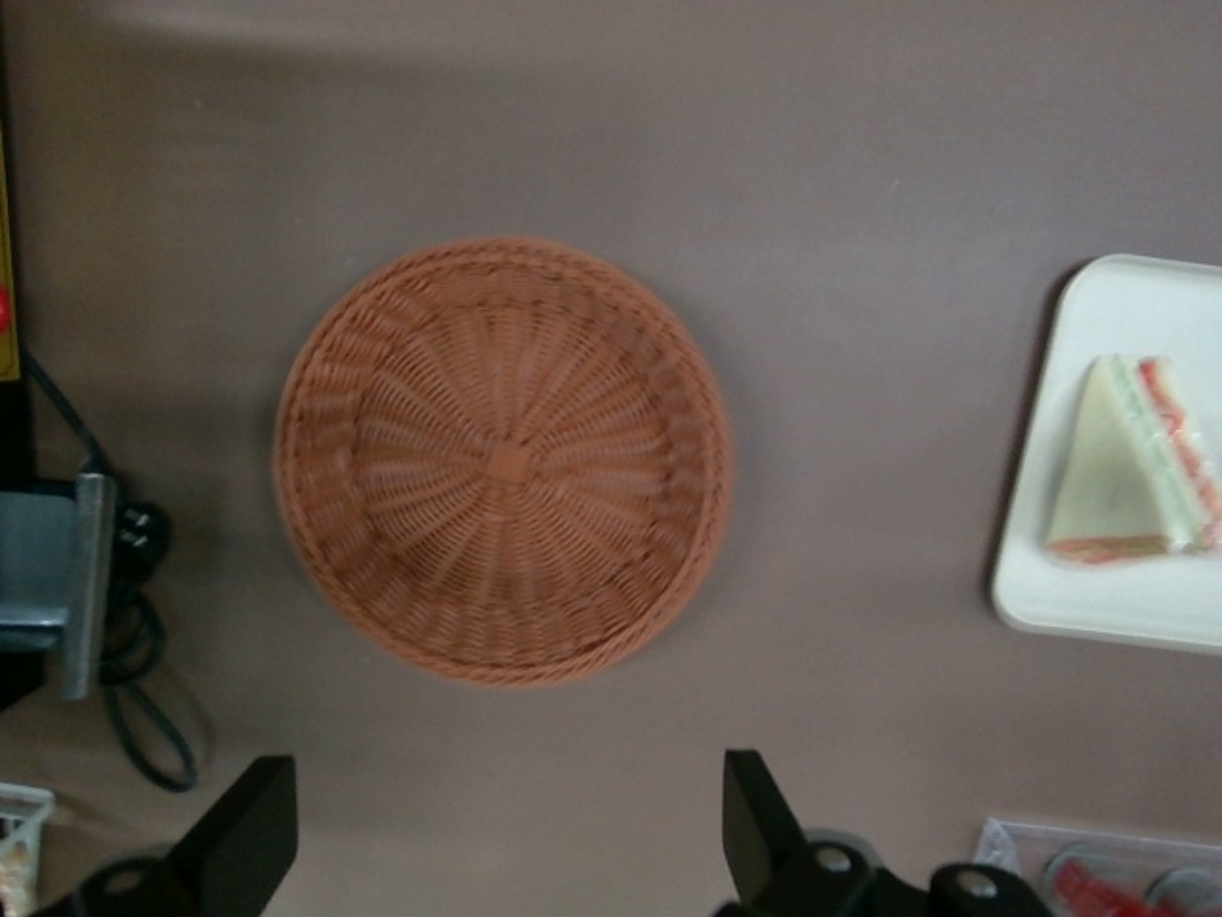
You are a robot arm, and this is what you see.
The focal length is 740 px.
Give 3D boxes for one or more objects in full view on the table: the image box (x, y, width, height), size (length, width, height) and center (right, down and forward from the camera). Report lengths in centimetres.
brown wicker basket: [275, 237, 456, 449]; [28.2, 28.1, 5.8]; [-6.8, 0.5, 49.9] cm

